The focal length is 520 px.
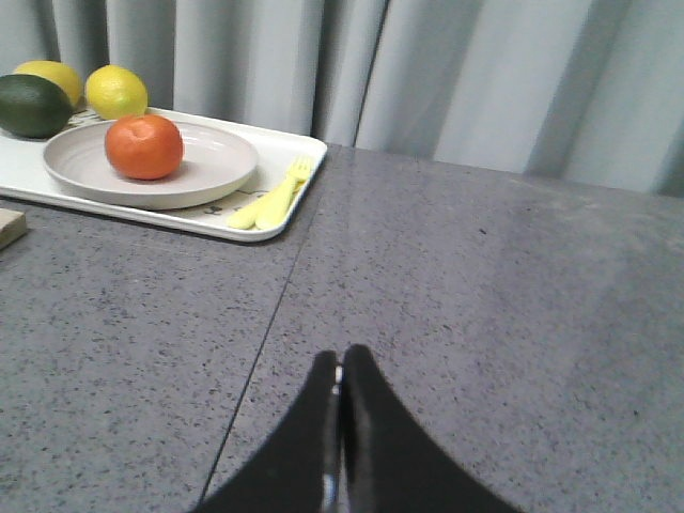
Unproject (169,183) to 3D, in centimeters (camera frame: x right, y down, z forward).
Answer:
(-17.1, -6.0, 51.1)

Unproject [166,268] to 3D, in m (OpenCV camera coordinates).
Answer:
(-0.134, 0.017, 0.391)

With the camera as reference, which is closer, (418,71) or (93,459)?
(93,459)

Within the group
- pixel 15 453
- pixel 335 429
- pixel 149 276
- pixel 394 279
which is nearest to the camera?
pixel 335 429

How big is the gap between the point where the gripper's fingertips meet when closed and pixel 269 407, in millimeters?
182

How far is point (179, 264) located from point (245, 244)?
6.0 cm

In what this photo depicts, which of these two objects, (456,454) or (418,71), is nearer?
(456,454)

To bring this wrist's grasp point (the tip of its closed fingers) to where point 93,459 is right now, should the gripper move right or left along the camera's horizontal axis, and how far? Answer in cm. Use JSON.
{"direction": "left", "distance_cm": 11.9}

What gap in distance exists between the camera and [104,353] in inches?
12.10

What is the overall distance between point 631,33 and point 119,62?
23.55 inches

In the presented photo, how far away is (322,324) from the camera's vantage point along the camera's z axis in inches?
13.92

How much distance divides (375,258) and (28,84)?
41.4 centimetres

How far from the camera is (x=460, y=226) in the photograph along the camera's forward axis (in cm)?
51.4

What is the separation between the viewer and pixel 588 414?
0.308m

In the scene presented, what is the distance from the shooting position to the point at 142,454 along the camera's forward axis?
253 mm

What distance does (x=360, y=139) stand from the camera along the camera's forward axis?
679 millimetres

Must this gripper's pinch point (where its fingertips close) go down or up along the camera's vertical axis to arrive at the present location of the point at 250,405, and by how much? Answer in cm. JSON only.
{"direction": "down", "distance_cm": 5.5}

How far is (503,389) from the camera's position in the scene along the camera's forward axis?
1.041 feet

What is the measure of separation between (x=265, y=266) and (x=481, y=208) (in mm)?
262

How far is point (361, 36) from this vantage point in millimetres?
596

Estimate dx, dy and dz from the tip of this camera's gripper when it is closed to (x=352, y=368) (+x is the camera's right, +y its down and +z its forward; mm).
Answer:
(1, -8, -16)

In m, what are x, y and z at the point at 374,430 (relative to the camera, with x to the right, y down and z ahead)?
(0.004, 0.028, 0.080)

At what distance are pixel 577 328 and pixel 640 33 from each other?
0.387 metres

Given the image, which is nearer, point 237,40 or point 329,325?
point 329,325

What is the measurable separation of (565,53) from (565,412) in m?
0.427

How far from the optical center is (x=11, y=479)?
0.769ft

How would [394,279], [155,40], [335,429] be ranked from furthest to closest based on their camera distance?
[155,40]
[394,279]
[335,429]
